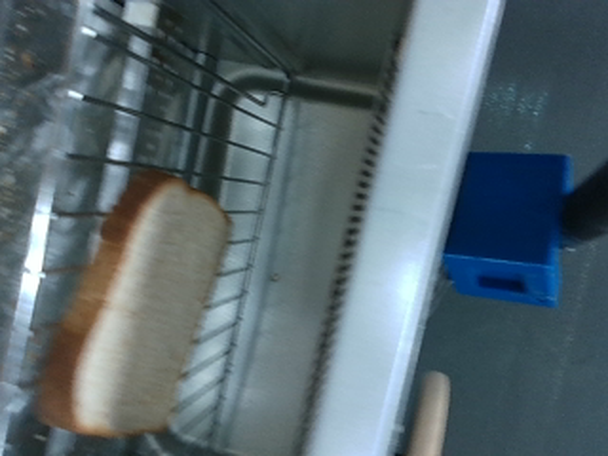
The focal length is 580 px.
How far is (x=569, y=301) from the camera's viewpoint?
0.470m

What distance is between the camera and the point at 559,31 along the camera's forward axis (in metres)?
0.479

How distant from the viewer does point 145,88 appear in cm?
29.4

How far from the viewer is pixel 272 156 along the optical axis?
396 mm

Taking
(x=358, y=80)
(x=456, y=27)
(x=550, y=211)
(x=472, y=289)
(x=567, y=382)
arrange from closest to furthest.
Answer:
(x=456, y=27) → (x=550, y=211) → (x=472, y=289) → (x=358, y=80) → (x=567, y=382)

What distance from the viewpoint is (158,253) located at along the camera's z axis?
0.213 metres

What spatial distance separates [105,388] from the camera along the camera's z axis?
0.660 feet

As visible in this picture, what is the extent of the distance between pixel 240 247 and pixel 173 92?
119 millimetres

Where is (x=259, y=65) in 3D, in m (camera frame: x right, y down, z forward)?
(-0.034, -0.101, 0.366)

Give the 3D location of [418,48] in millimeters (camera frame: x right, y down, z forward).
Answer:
(30, -50, 166)

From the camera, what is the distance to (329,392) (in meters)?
0.173

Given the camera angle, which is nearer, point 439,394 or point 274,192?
point 439,394

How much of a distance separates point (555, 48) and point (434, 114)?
0.370 meters

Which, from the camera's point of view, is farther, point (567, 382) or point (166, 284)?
point (567, 382)

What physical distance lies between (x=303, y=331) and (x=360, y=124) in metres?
0.147

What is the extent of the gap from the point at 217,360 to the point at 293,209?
11.5 centimetres

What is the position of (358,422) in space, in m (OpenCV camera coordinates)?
(0.013, 0.059, 0.174)

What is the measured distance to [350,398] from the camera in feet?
0.568

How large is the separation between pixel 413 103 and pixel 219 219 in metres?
0.123

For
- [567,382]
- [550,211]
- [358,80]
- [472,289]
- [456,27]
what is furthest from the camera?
[567,382]

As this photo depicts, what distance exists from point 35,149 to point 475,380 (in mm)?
384

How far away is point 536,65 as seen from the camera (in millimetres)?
483

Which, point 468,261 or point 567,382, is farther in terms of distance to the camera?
point 567,382
